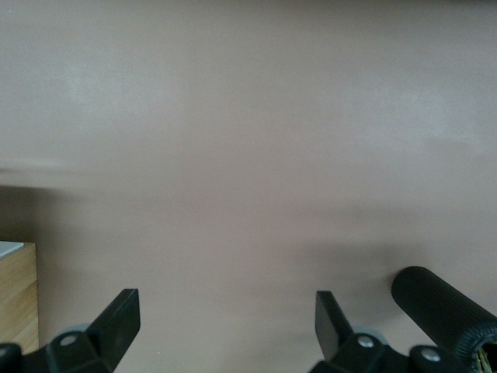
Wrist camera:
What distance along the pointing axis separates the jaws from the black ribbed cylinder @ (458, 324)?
approx. 25.9 centimeters

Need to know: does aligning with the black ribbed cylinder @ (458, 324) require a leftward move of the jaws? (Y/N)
N

